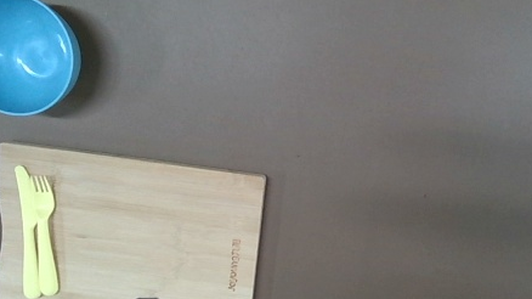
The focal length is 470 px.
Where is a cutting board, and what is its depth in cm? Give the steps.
Pixel: (164, 231)
Edge pixels: (3, 231), (255, 264)
Size in pixels = √((255 - 3)² + (264 - 231)²) = 254 px
Real size ≈ 32.3 cm
Depth = focal length × real size / size in pixels = 470 × 32.3 / 254 = 59.8 cm
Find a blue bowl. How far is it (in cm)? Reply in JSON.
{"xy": [16, 51], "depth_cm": 55.2}
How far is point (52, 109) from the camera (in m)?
0.581
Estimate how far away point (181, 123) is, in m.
0.583
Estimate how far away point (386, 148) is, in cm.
58.9
